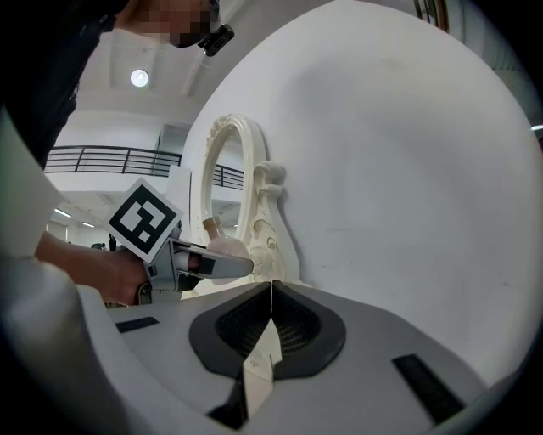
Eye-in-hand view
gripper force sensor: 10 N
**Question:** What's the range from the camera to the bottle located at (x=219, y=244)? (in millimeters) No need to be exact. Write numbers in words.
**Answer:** One hundred ninety-one millimetres.

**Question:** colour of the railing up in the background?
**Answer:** Black

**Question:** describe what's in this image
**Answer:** A fisheye wrist view shows a gripper in the foreground, a person with a blurred face on the left, and a second gripper with a square marker in front of an ornate mirror by a white wall.

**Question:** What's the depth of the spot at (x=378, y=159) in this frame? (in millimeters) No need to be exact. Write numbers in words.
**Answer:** One hundred sixty-three millimetres.

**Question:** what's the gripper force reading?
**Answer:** 10 N

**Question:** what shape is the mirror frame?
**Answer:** It's an oval with ornate carved edges.

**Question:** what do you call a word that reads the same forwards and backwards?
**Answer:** It's called a palindrome.

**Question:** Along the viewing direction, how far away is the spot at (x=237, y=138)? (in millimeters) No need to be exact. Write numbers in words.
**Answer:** Four hundred eighty-nine millimetres.

